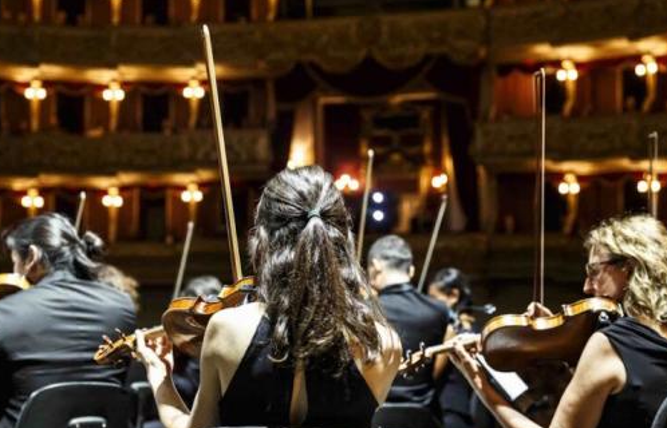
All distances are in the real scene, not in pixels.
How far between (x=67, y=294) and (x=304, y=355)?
1898mm

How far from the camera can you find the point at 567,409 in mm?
3173

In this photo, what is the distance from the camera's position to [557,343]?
3.63 meters

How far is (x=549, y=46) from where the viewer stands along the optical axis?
820 inches

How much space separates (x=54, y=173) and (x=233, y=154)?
358cm

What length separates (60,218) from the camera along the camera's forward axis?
15.2ft

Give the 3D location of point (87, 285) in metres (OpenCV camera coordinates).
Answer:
(-0.97, 0.28, 4.38)

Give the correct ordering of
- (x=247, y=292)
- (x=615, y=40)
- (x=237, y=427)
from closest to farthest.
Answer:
(x=237, y=427) < (x=247, y=292) < (x=615, y=40)

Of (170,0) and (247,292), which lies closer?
(247,292)

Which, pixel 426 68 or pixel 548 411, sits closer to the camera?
pixel 548 411

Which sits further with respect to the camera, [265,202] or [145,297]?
[145,297]

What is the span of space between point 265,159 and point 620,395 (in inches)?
750

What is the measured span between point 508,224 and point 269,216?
738 inches

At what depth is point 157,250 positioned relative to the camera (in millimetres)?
22168

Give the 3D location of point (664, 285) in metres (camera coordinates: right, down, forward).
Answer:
(1.03, 0.22, 3.38)

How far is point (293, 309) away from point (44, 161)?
2039cm

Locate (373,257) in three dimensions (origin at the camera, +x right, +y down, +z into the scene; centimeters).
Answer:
(23, 25, 632)

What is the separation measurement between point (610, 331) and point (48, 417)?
6.46ft

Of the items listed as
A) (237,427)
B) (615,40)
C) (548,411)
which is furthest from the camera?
(615,40)

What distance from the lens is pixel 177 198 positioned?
23252mm

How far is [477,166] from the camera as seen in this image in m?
21.3

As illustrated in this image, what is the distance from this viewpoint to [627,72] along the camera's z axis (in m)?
21.3

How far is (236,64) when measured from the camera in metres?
22.3
